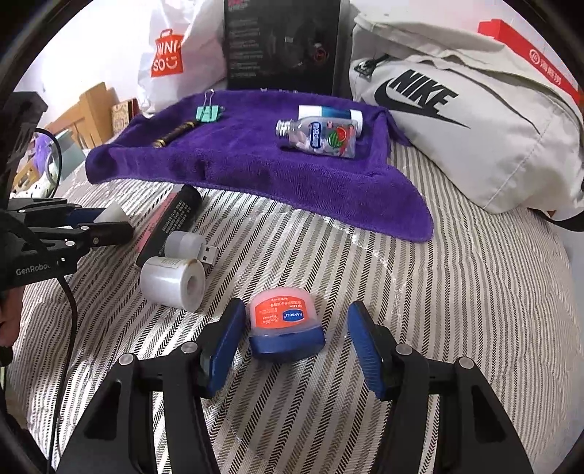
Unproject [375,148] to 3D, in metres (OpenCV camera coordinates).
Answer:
(0.074, -0.094, 0.186)

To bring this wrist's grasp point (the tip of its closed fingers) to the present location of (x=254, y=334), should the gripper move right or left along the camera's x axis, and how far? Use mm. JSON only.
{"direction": "left", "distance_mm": 21}

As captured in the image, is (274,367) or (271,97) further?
(271,97)

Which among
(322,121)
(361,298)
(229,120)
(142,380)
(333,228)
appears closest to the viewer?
(142,380)

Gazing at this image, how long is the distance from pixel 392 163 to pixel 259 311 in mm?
217

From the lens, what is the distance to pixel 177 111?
28.2 centimetres

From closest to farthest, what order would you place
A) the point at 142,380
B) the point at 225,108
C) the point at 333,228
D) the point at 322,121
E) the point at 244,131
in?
the point at 142,380, the point at 333,228, the point at 322,121, the point at 244,131, the point at 225,108

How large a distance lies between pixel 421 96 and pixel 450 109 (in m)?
0.04

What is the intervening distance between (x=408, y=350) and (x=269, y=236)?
11.5 centimetres

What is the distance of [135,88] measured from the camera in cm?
47.5

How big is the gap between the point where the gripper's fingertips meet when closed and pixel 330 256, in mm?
42

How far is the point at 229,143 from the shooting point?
23.4 centimetres

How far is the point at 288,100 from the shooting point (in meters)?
0.28

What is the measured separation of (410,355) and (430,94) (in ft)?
0.87

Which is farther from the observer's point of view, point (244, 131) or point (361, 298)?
point (244, 131)

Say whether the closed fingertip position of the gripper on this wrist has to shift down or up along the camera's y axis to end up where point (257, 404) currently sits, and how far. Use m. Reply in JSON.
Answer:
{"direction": "down", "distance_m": 0.040}

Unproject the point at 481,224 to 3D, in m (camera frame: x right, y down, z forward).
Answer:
(0.192, -0.025, 0.174)

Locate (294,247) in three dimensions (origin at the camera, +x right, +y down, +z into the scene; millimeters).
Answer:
(-1, -1, 150)

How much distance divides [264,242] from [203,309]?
0.06 meters

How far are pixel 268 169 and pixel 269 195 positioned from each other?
2.6cm

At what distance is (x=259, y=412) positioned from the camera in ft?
0.28

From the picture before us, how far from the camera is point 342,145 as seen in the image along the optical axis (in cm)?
20.1

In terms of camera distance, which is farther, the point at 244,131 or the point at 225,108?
the point at 225,108

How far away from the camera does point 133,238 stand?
15.3 centimetres

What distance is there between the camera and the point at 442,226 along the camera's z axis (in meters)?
0.17

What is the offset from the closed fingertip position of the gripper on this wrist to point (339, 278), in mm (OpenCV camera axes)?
(26, -18, 8)

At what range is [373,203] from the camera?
0.473 ft
